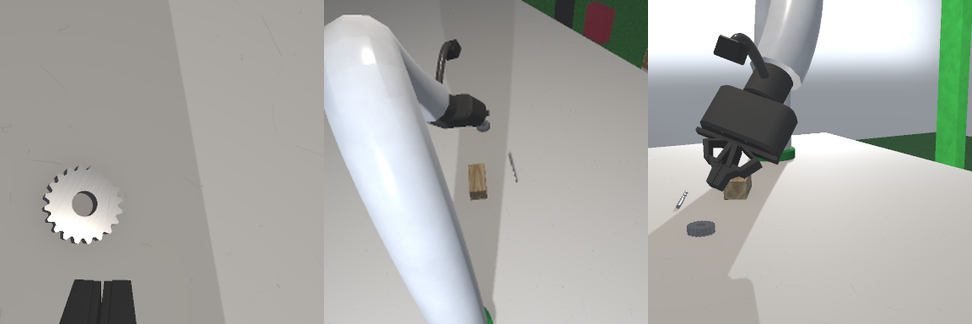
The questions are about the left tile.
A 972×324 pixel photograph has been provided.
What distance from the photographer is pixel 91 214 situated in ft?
0.624

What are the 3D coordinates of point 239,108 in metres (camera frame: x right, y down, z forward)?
(0.040, -0.028, 0.236)

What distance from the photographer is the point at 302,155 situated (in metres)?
0.245

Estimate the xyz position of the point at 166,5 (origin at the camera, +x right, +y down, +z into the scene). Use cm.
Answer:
(0.2, -7.9, 23.1)

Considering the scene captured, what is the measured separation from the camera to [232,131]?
23.2 cm

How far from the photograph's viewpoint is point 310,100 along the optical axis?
25.3 centimetres

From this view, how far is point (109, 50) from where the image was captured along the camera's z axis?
0.216 m

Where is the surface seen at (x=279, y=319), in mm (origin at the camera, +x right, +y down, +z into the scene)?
(57, 77, 224)

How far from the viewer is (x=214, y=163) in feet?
0.740

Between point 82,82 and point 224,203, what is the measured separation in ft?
0.293

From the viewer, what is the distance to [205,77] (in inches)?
9.14

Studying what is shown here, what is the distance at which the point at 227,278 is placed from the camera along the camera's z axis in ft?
0.714

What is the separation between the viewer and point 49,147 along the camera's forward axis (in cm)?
19.9
